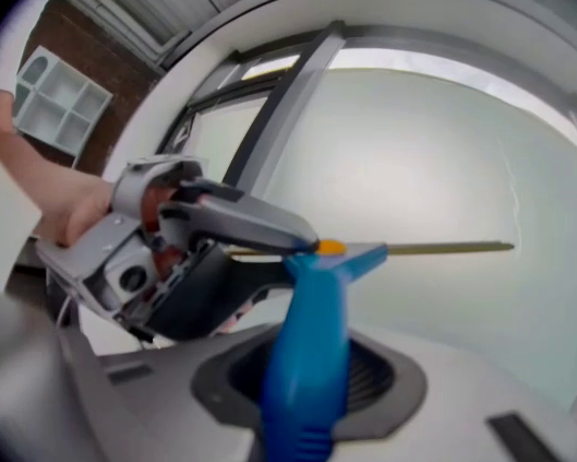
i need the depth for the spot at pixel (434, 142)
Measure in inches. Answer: 13.9 in
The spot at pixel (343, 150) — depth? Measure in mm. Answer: 472 mm
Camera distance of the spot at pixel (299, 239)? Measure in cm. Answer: 10.9 cm
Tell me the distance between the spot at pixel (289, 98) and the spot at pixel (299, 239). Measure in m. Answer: 0.635 m
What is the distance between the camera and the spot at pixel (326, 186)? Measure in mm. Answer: 464 mm
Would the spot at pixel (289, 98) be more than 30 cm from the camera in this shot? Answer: Yes
